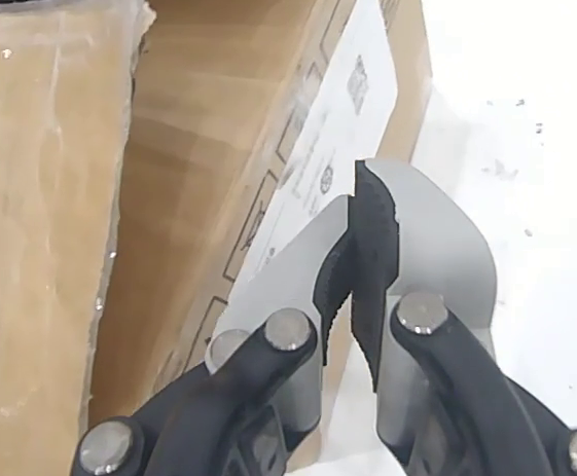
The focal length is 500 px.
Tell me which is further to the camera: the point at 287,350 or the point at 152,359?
the point at 152,359

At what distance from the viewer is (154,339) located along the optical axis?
13.3cm

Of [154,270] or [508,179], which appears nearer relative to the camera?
[154,270]

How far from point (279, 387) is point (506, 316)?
7.78 inches

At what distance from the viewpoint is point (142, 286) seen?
138 mm

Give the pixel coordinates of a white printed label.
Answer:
[350,93]

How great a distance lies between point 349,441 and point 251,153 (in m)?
0.175

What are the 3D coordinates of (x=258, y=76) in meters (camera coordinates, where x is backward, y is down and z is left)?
(-0.145, -0.047, 0.010)

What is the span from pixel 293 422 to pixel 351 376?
18.1cm

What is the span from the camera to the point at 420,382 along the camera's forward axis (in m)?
0.080

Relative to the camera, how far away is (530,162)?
0.859 feet

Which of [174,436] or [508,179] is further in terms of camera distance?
[508,179]

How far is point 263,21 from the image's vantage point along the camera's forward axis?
150 millimetres

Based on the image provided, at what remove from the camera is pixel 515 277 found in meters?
0.247

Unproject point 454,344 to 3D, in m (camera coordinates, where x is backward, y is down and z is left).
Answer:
(-0.078, 0.018, -0.026)

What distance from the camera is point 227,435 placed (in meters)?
0.072

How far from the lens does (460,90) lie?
0.292 meters

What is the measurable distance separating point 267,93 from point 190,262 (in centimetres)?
5.2
